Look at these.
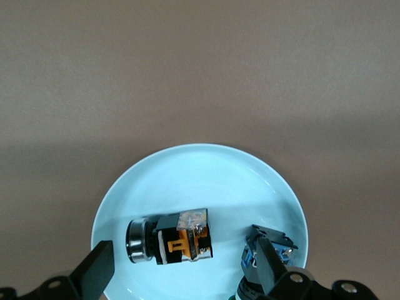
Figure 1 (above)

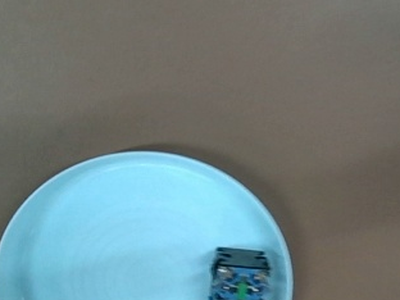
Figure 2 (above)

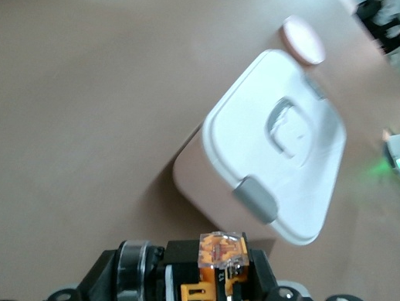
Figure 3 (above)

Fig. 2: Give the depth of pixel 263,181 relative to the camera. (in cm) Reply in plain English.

That's 32.0 centimetres.

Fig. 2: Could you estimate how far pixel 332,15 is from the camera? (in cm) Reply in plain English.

The depth is 29.7 centimetres.

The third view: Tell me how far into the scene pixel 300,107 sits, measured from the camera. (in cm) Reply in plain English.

Estimated at 52.2 centimetres.

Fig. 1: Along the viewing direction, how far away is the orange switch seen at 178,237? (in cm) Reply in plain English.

Around 18.7 centimetres.

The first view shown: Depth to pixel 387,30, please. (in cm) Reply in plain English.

Around 20.2 centimetres.

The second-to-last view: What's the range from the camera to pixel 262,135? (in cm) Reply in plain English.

31.4 centimetres from the camera.

